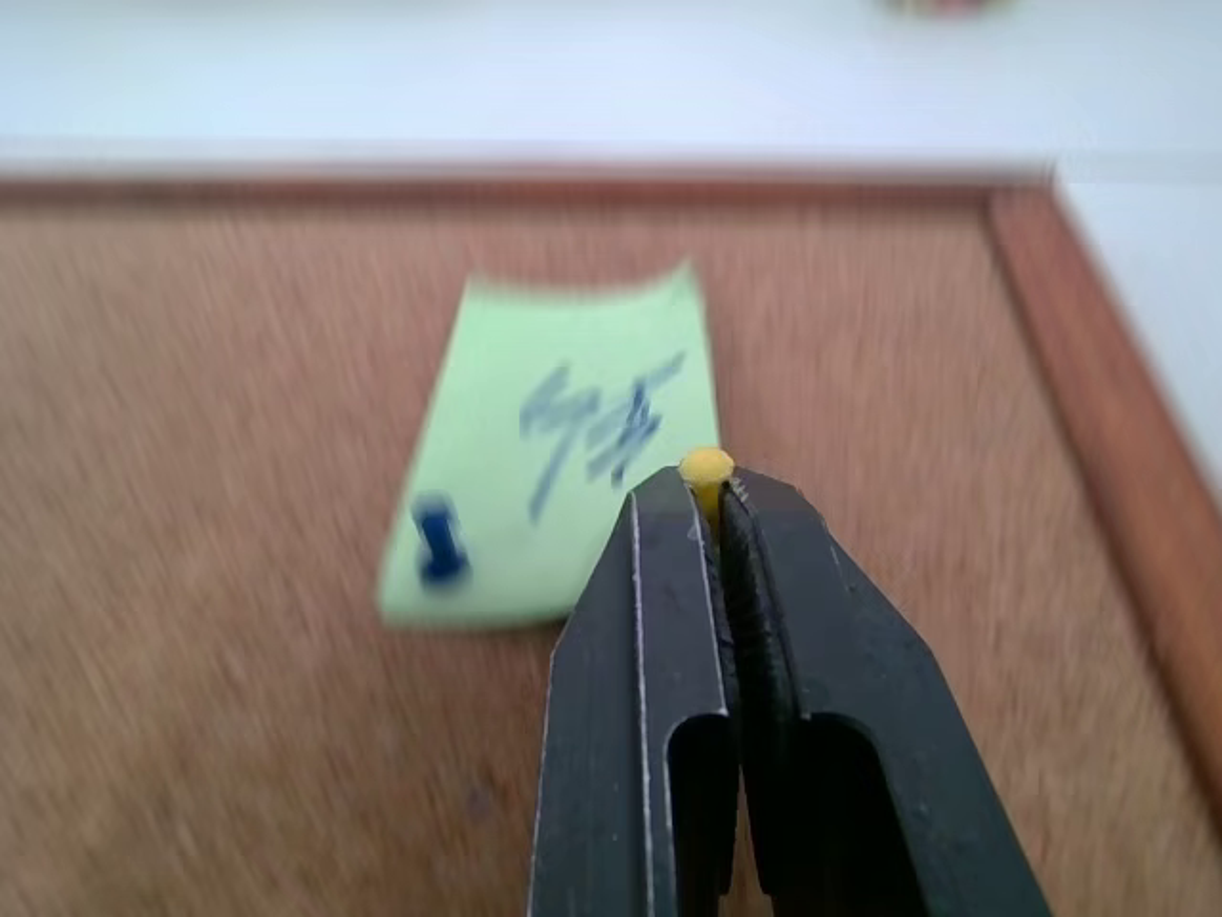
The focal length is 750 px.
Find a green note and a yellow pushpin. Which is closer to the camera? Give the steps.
Green note: at (569, 392), depth ≈ 14.4 cm
Yellow pushpin: at (707, 469), depth ≈ 9.5 cm
Comparison: 9.5 < 14.4
Closer to the camera: yellow pushpin
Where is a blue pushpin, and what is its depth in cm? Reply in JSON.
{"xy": [443, 564], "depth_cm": 11.6}
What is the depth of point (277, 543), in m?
0.123
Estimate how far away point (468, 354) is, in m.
0.153
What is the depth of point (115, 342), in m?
0.162
